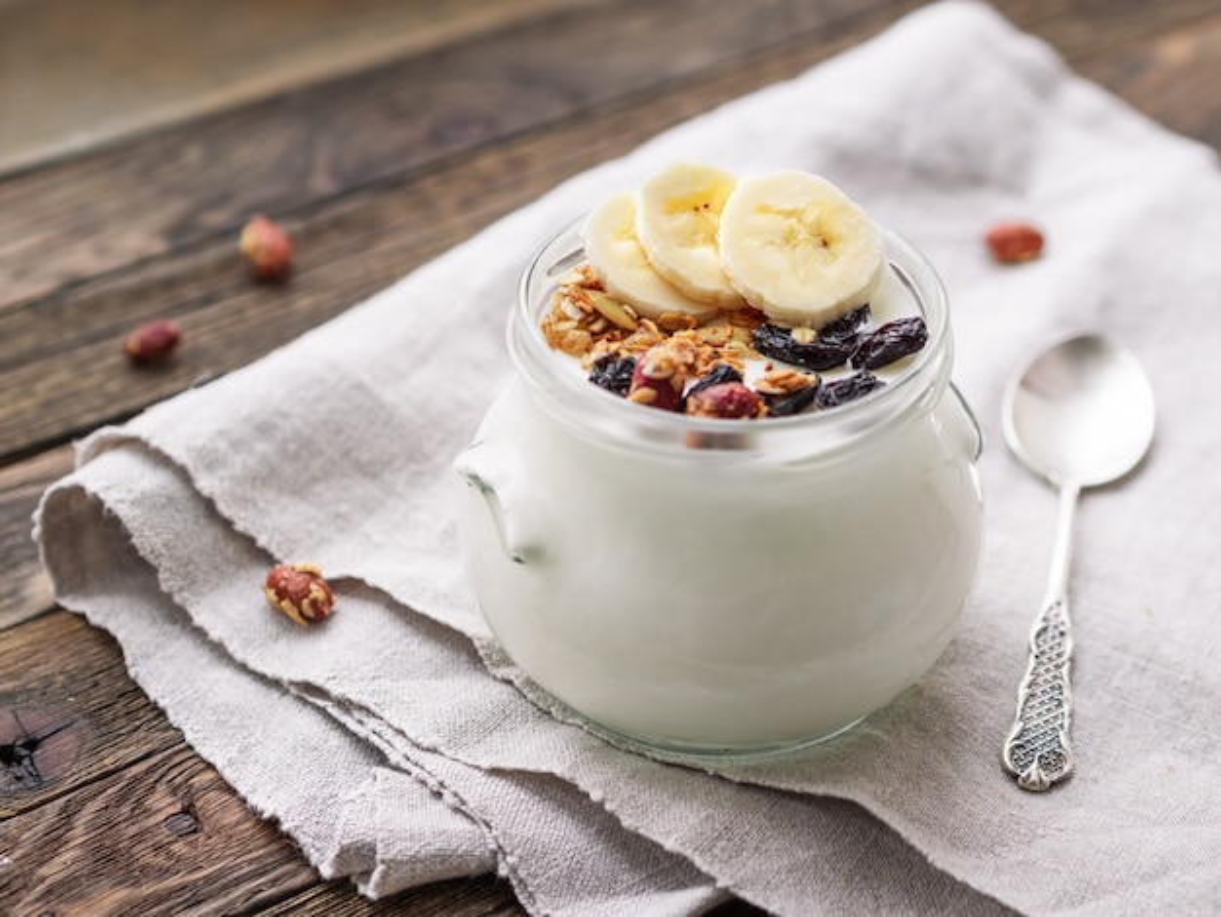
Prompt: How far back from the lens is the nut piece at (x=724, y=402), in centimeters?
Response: The nut piece at (x=724, y=402) sits about 38.5 cm away.

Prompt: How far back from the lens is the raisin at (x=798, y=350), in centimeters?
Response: The raisin at (x=798, y=350) sits about 40.0 cm away.

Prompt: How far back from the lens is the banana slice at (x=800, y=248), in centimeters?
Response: The banana slice at (x=800, y=248) sits about 40.9 cm away.

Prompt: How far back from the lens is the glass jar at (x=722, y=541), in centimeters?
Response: The glass jar at (x=722, y=541) sits about 38.7 cm away.

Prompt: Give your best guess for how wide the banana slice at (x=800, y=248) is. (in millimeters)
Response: Maybe 31 mm.

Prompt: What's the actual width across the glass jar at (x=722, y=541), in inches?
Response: Just about 3.8 in.

